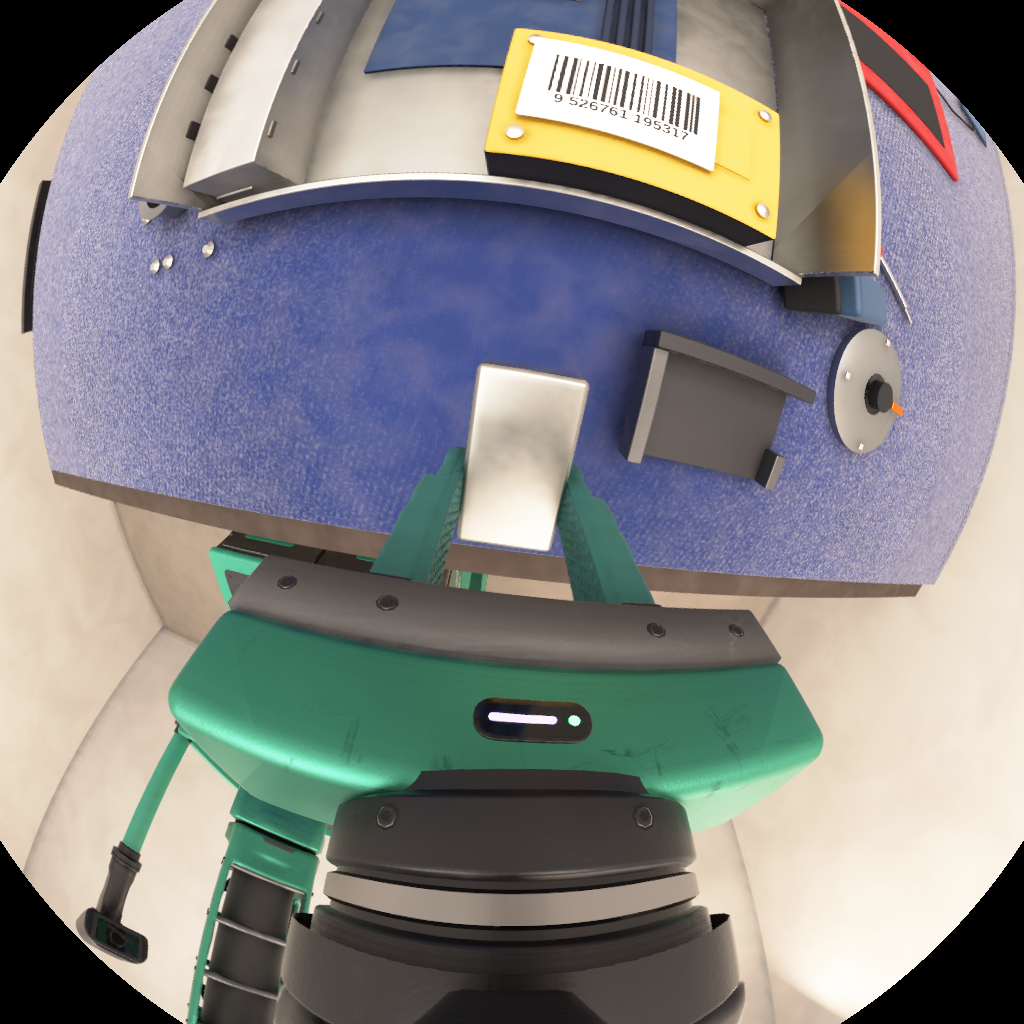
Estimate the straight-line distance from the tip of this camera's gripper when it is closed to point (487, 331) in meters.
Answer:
0.174

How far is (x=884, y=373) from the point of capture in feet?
0.891

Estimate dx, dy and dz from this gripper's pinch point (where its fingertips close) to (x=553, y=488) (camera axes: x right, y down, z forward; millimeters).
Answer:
(20, 10, -34)

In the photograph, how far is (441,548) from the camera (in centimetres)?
12.1

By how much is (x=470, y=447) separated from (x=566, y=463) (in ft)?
0.147

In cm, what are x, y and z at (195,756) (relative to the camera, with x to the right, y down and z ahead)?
(-171.1, 132.2, 112.6)

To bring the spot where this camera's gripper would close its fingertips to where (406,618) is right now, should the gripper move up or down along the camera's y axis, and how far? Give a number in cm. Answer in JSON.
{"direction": "down", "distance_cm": 4.3}

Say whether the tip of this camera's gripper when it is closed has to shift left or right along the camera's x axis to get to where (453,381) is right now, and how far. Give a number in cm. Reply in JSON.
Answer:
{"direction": "left", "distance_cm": 5.5}

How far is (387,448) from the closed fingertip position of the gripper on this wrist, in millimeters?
201

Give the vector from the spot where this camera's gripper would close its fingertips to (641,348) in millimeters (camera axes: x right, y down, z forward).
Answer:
(117, -126, 87)

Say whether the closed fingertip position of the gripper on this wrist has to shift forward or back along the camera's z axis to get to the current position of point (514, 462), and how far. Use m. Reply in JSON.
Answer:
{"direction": "back", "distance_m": 0.040}

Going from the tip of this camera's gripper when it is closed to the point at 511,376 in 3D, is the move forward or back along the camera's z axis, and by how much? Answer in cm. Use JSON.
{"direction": "back", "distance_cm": 5.8}

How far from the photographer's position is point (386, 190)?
8.21 inches

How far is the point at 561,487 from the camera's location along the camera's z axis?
173 mm

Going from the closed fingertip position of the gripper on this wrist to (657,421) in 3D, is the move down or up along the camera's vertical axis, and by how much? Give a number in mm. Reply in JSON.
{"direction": "up", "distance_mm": 66}

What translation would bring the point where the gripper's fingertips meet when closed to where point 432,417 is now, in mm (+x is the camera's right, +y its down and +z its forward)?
(-77, -70, 135)

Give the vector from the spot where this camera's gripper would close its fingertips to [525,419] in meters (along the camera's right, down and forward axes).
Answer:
(0.006, -0.019, -0.049)

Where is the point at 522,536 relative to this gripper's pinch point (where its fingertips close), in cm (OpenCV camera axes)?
(0.5, 3.4, -2.2)

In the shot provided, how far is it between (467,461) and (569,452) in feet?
0.154

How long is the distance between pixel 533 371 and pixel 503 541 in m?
0.085
